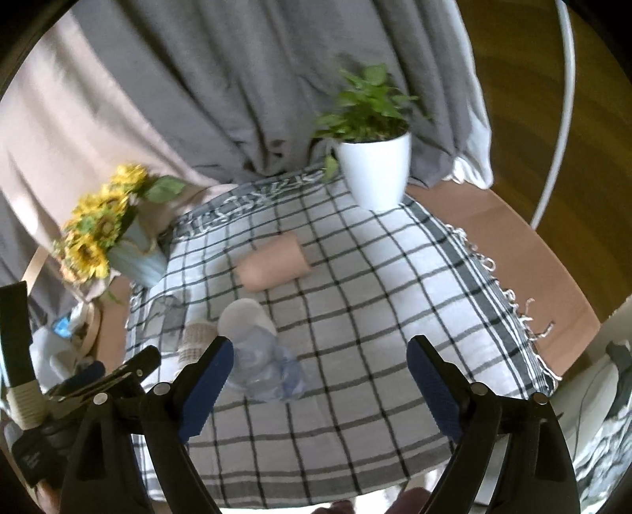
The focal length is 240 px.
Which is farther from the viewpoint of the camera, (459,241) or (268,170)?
(268,170)

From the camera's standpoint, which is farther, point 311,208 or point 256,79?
point 311,208

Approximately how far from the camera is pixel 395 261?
0.387 m

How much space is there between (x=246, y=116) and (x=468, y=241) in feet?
1.666

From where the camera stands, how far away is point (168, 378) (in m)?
0.342

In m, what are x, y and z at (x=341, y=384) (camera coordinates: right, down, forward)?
(0.029, 0.148, 0.291)

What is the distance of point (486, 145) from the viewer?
384 mm

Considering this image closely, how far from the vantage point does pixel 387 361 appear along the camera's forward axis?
0.294 meters

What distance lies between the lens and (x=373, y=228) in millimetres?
443

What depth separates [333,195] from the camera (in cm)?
53.3

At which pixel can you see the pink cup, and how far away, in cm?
(275, 263), 37.1 cm

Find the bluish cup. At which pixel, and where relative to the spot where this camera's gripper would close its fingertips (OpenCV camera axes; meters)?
(264, 363), offset (-0.050, 0.047, 0.075)

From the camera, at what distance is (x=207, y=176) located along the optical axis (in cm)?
57.0

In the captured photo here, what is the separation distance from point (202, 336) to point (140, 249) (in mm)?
281

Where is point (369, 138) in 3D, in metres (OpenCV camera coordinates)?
(0.089, -0.235, 0.381)

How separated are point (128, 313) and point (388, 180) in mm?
670

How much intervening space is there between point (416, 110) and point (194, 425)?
0.562 metres

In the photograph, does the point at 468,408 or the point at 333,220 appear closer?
the point at 468,408

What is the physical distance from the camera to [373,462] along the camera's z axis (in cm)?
21.8
